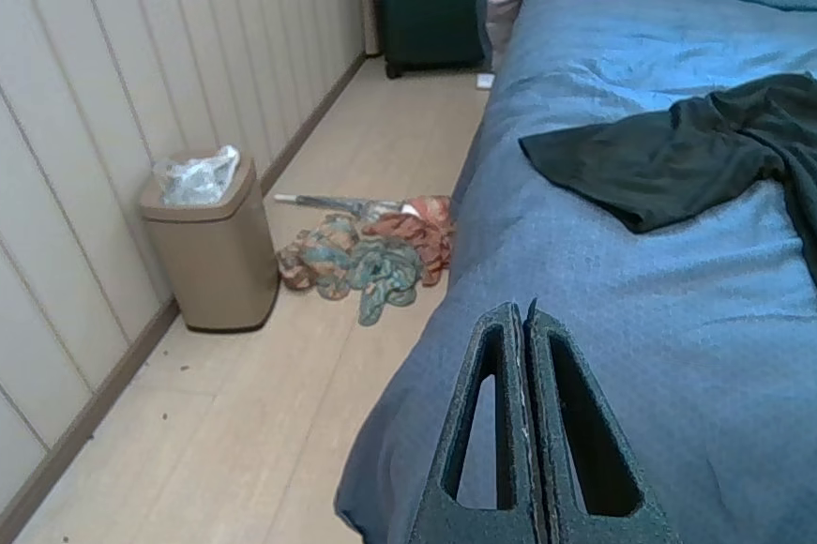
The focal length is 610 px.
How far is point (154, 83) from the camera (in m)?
1.198
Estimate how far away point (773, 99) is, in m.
0.649
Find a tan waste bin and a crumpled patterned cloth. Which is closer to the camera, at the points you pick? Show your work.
Tan waste bin: at (208, 248), depth ≈ 116.5 cm
Crumpled patterned cloth: at (368, 257), depth ≈ 139.5 cm
Comparison: 116.5 < 139.5
Closer to the camera: tan waste bin
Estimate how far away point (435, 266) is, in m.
1.411
